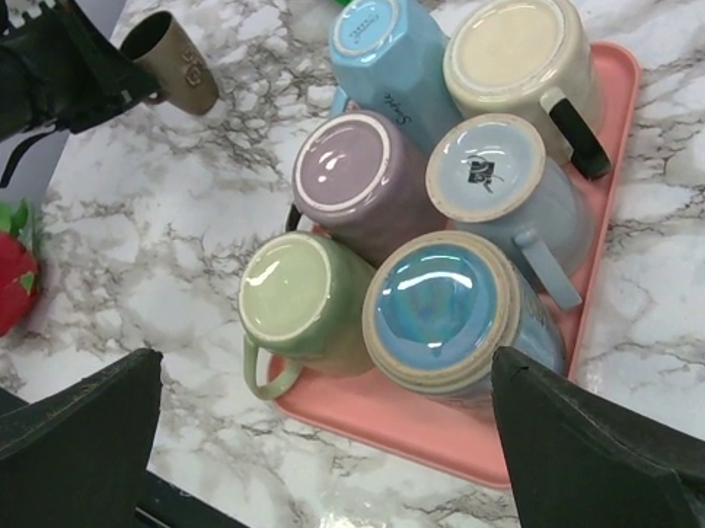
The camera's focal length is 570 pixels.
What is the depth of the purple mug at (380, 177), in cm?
36.4
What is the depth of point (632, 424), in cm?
9.2
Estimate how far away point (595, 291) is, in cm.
35.6
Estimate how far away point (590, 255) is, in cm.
35.9
